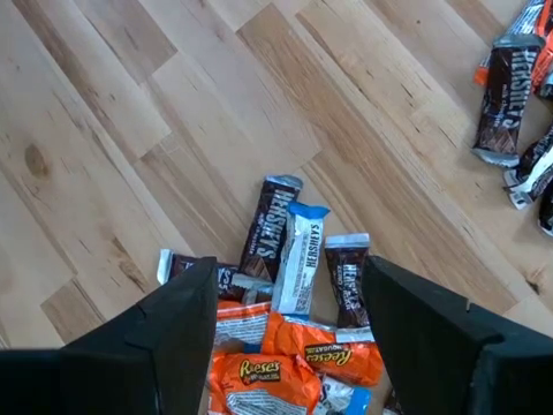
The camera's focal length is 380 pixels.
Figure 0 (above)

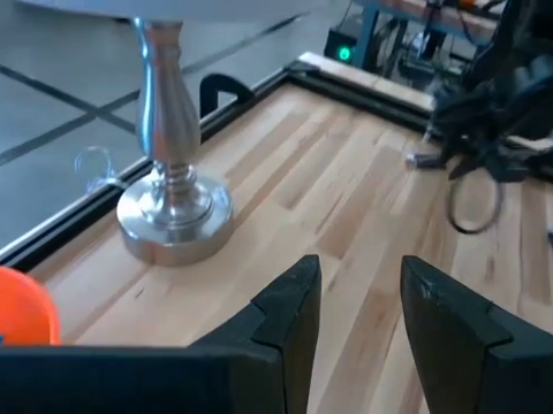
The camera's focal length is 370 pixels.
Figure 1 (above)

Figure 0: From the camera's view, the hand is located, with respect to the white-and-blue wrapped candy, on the left.
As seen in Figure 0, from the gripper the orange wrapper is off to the left.
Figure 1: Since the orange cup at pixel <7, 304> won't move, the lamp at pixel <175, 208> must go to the left in the image to meet it.
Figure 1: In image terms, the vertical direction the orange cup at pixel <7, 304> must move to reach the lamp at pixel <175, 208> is up.
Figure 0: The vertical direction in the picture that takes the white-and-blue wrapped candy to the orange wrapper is down.
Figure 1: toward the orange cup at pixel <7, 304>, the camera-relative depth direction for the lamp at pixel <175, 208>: closer
